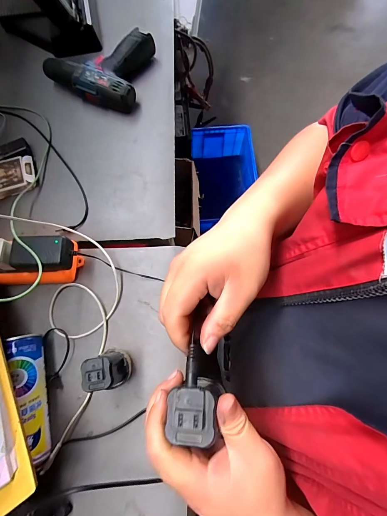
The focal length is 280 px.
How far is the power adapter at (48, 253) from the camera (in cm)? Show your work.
Edge pixels: (9, 254), (76, 252)
Physical size: about 9.6 cm
Apparent size = sqrt((76 - 9)^2 + (254 - 252)^2) = 67 px
Depth = focal length * physical size / apparent size = 280 * 9.6 / 67 = 40.1 cm
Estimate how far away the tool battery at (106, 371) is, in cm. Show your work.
Edge pixels: (80, 371), (132, 371)
Physical size: about 7.0 cm
Apparent size = 132 - 80 = 52 px
Depth = focal length * physical size / apparent size = 280 * 7.0 / 52 = 37.7 cm
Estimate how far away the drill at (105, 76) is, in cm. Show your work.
Edge pixels: (43, 62), (150, 62)
Physical size: about 21.0 cm
Apparent size = 150 - 43 = 107 px
Depth = focal length * physical size / apparent size = 280 * 21.0 / 107 = 55.0 cm
